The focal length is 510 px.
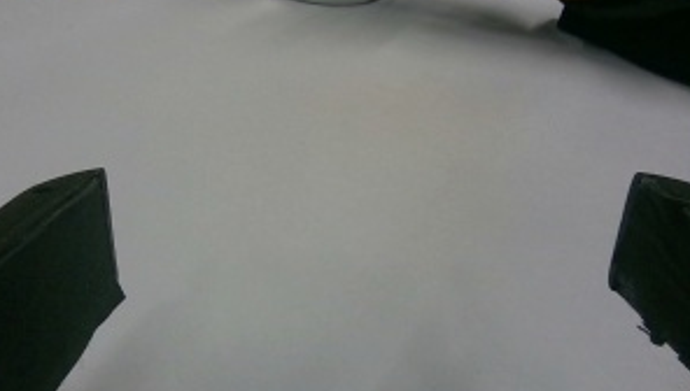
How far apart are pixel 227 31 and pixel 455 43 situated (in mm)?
173

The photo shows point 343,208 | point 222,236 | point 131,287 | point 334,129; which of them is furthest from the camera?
point 334,129

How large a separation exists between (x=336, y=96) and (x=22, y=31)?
23.5 cm

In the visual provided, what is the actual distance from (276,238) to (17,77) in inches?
8.21

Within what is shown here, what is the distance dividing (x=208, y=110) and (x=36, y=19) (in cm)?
18.6

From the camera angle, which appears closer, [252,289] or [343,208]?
[252,289]

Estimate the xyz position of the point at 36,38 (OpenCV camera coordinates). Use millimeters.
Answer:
(-217, -110, 335)

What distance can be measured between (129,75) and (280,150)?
0.122 m

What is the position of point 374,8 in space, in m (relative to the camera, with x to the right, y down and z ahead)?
(0.024, -0.160, 0.424)

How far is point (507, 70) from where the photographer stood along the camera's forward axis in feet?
1.172

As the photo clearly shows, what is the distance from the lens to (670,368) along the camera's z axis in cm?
18.9

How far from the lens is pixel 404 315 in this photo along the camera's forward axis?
0.195 m

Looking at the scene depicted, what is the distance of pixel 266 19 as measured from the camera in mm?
390

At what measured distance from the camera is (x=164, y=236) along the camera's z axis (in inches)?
8.32

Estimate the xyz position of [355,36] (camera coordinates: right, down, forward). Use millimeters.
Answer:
(7, -121, 379)

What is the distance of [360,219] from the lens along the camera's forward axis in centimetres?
23.1

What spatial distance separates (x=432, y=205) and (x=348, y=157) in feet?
0.171

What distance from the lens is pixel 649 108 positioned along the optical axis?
0.334 metres

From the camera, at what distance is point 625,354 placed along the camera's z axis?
7.54 inches

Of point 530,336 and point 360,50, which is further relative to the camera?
point 360,50

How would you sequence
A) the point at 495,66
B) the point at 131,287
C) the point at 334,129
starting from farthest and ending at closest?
the point at 495,66 → the point at 334,129 → the point at 131,287

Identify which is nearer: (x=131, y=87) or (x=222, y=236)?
(x=222, y=236)

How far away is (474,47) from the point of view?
15.01 inches
